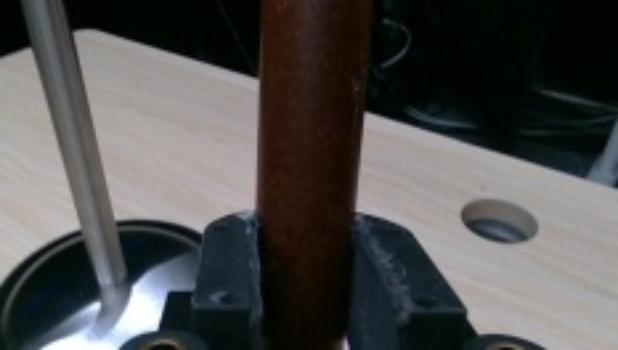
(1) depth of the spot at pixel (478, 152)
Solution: 46.6 centimeters.
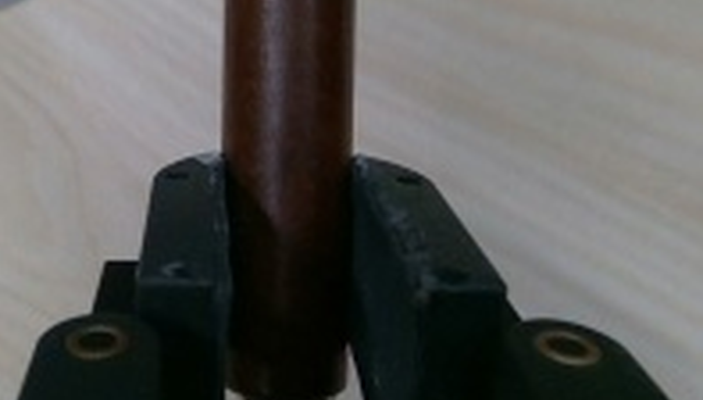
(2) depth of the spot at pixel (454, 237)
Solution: 8.2 centimeters.
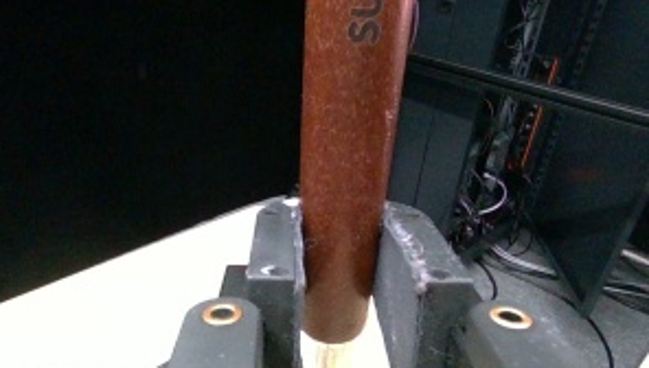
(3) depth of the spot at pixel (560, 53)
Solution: 187.0 centimeters.
